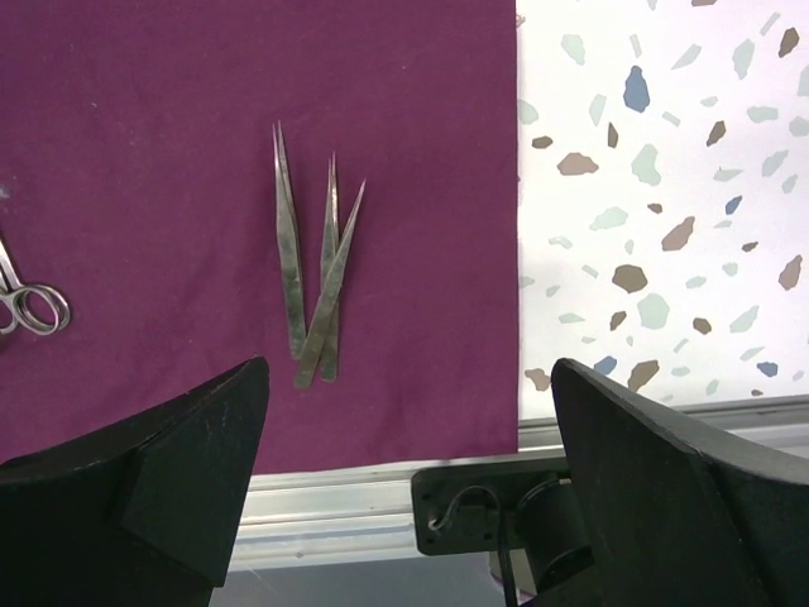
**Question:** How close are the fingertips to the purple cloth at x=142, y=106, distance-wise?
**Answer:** 19.7 cm.

